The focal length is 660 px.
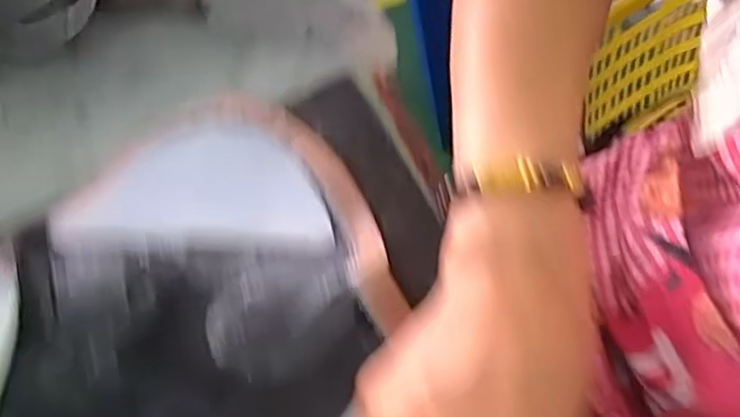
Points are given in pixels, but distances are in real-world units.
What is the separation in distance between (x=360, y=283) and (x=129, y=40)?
0.241 m

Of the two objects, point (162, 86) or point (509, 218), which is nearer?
point (509, 218)

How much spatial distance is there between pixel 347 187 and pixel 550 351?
0.166m

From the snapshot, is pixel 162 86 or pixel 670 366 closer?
pixel 670 366

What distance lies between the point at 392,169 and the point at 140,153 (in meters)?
0.147

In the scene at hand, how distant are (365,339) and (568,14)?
0.173 m

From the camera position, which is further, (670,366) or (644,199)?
(644,199)

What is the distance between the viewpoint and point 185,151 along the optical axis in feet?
1.242

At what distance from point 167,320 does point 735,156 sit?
0.829 ft

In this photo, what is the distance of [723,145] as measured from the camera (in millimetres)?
240

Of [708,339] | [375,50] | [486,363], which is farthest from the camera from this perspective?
[375,50]

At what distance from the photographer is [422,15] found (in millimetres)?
848

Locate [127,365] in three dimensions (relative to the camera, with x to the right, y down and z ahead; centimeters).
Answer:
(-11.0, 7.1, 29.8)

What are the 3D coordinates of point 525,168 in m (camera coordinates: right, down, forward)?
(0.057, -0.015, 0.242)

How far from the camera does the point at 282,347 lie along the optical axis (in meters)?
0.305

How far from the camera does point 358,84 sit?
1.324 ft

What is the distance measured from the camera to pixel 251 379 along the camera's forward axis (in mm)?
302

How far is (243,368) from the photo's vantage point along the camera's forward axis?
304 mm

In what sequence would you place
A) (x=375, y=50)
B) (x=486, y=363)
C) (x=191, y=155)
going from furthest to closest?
(x=375, y=50), (x=191, y=155), (x=486, y=363)

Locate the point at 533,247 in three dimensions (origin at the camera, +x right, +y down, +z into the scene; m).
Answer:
(0.058, 0.014, 0.233)

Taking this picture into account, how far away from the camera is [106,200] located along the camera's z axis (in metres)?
0.369

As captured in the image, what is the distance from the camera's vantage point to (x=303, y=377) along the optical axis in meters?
0.298
